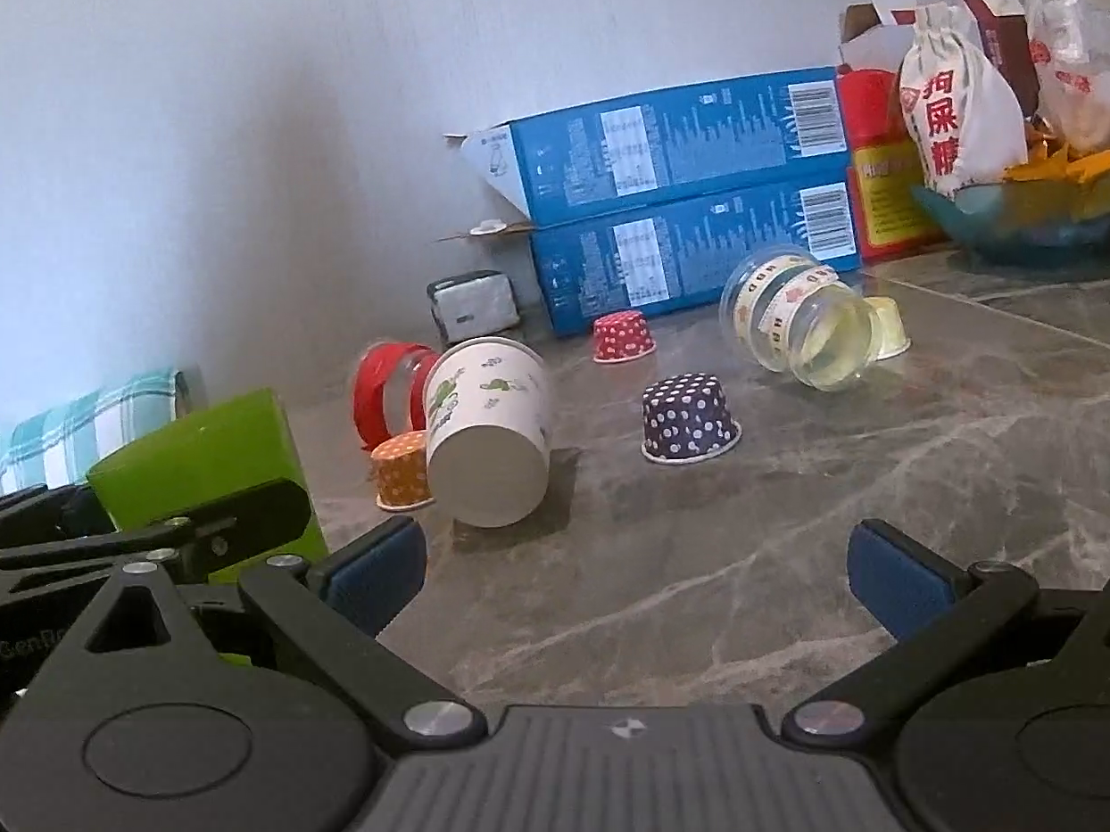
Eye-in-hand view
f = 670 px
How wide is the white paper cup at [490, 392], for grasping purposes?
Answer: 5.2 cm
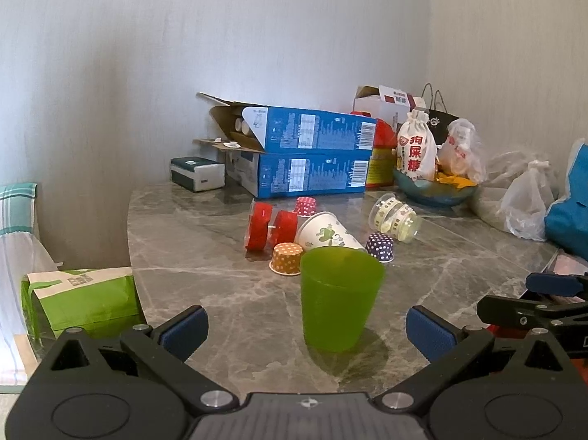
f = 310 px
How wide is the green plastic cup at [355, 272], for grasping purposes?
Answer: 6.2 cm
